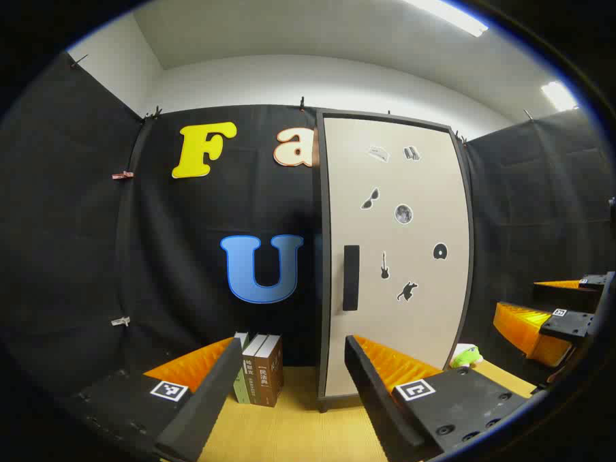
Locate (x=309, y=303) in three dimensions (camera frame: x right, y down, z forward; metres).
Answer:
(0.008, 0.344, 0.866)

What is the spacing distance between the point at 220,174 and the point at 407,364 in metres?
0.947

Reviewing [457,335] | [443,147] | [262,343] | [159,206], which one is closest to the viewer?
[457,335]

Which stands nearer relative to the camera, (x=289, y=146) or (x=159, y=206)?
(x=159, y=206)

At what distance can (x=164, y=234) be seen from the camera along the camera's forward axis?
748 millimetres

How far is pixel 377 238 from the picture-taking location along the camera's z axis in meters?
0.461

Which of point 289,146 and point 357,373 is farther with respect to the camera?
point 289,146

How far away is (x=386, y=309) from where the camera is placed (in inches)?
17.67

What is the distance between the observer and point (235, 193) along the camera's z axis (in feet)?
2.834

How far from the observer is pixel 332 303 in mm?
445

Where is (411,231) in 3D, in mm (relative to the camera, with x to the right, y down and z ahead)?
(241, -1, 465)

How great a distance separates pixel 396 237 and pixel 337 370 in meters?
0.395

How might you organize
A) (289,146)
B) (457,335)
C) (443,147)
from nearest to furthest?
(457,335) < (443,147) < (289,146)

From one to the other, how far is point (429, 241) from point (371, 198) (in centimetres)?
18.4

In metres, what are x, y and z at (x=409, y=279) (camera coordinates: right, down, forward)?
(0.238, 0.124, 0.456)

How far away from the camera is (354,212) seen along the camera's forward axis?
46.3cm

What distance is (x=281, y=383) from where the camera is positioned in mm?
610

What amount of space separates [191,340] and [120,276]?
44.8 centimetres

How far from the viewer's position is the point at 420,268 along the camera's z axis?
458 mm

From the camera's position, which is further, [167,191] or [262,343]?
[167,191]

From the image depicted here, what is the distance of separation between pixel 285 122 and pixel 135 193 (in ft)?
2.563

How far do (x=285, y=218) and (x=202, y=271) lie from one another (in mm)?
428

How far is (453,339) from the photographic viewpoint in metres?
0.433
